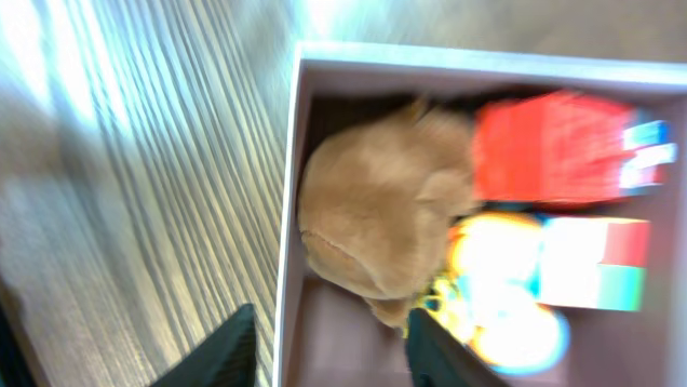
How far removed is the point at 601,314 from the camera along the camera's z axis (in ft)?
0.697

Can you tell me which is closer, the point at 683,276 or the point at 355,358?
the point at 683,276

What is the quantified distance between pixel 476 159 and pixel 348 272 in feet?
0.301

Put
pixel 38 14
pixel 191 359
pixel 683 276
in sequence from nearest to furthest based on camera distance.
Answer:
pixel 191 359 < pixel 683 276 < pixel 38 14

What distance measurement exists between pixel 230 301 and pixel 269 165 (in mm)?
99

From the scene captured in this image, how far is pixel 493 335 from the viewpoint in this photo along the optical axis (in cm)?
20.4

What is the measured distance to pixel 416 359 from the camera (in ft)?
0.282

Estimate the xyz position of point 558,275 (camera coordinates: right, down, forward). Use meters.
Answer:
(0.119, 0.045, 0.194)

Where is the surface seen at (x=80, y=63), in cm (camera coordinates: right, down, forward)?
(-18.2, -9.0, 23.8)

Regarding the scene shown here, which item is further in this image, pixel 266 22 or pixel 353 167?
pixel 266 22

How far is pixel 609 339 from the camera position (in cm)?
20.5

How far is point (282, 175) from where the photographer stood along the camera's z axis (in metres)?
0.242

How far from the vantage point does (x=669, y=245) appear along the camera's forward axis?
0.177m

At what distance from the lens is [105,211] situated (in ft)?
0.793

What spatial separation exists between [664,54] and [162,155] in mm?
354

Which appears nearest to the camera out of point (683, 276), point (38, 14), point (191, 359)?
point (191, 359)

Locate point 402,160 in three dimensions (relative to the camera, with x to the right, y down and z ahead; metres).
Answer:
(0.030, -0.017, 0.176)

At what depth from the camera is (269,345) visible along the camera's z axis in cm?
24.7

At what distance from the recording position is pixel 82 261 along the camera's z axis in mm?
243

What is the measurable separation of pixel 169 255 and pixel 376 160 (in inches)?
6.50

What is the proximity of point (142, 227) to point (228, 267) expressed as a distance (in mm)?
67

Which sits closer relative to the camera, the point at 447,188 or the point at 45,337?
the point at 447,188

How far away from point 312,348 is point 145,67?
228 millimetres
